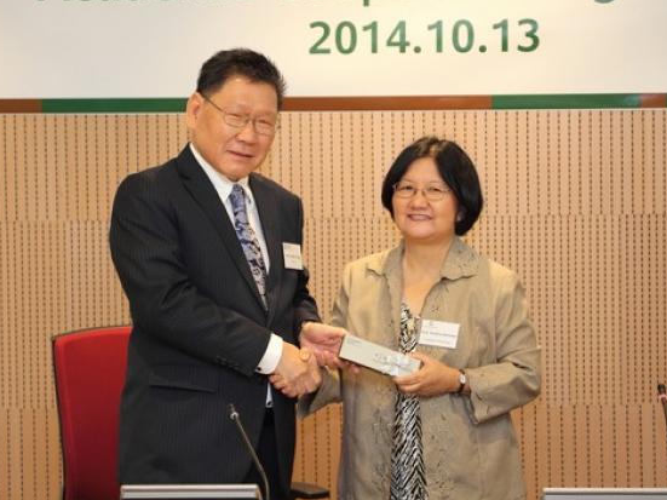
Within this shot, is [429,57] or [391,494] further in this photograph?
[429,57]

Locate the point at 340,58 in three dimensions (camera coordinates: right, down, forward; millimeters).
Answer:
(33, -862, 5497)

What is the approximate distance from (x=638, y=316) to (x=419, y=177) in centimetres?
191

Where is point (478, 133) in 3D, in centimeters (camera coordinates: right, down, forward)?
(66, -53, 557)

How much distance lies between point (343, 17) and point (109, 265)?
158cm

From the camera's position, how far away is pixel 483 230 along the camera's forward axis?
222 inches

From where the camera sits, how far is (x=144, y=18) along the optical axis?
551cm

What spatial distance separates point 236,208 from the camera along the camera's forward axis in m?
3.90

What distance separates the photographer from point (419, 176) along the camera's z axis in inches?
163

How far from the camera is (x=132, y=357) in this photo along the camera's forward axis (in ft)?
12.6

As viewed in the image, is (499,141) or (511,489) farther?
(499,141)

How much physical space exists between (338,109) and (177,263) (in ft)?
6.74

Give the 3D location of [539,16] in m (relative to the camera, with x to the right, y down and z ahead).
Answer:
(0.92, -1.04, 5.46)

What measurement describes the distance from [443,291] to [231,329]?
827mm

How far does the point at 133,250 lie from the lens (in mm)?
3718

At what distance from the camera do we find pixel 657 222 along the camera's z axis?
558 centimetres

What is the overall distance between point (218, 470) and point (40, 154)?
243cm

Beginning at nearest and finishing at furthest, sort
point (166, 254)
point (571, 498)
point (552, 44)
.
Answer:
point (571, 498), point (166, 254), point (552, 44)

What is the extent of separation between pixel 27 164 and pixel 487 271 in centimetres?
250

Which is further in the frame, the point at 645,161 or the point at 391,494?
the point at 645,161

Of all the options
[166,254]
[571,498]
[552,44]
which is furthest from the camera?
[552,44]

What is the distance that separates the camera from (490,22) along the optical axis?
5.46 metres

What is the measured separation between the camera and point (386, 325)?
4.12 metres
